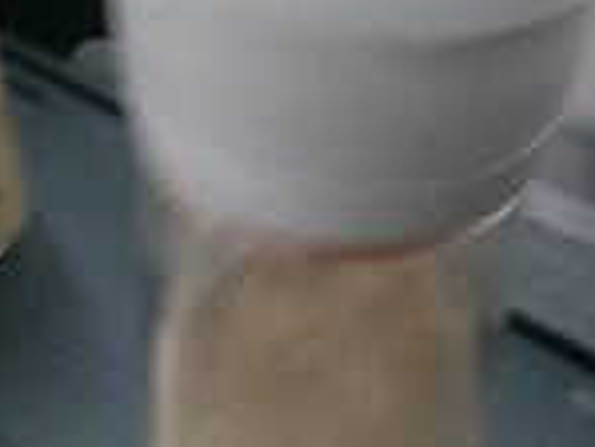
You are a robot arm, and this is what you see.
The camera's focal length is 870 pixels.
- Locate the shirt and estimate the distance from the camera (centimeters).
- not in this picture
- Work out how far the point at 561,217 is from the camera's viewpoint.
- 177.8 centimeters
- Along the viewing direction, how far away is the point at 85,237?
- 25.4 centimeters
